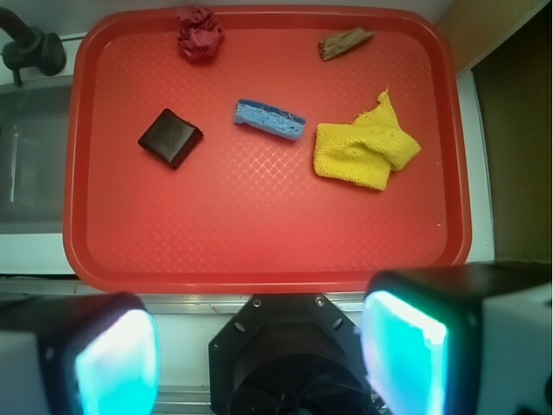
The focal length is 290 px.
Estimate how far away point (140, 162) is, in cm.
29.2
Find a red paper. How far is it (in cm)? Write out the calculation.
Location: (199, 34)
Endpoints: (179, 33), (222, 32)
Size in pixels = sqrt((222 - 179)^2 + (33 - 32)^2) = 43 px
True size ≈ 4.5 cm
Depth = focal length * true size / size in pixels = 290 * 4.5 / 43 = 30.3 cm
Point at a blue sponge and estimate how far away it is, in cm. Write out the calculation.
Location: (269, 118)
Endpoints: (236, 109), (303, 130)
Size in pixels = sqrt((303 - 236)^2 + (130 - 109)^2) = 70 px
True size ≈ 7.0 cm
Depth = focal length * true size / size in pixels = 290 * 7.0 / 70 = 29.0 cm
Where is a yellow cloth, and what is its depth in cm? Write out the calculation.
Location: (362, 146)
Endpoints: (317, 174), (402, 130)
Size in pixels = sqrt((402 - 317)^2 + (174 - 130)^2) = 96 px
True size ≈ 9.7 cm
Depth = focal length * true size / size in pixels = 290 * 9.7 / 96 = 29.3 cm
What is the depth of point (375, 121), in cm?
29.2
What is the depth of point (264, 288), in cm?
26.9
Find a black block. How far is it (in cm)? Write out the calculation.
Location: (171, 136)
Endpoints: (152, 124), (189, 151)
Size in pixels = sqrt((189 - 152)^2 + (151 - 124)^2) = 46 px
True size ≈ 4.6 cm
Depth = focal length * true size / size in pixels = 290 * 4.6 / 46 = 29.0 cm
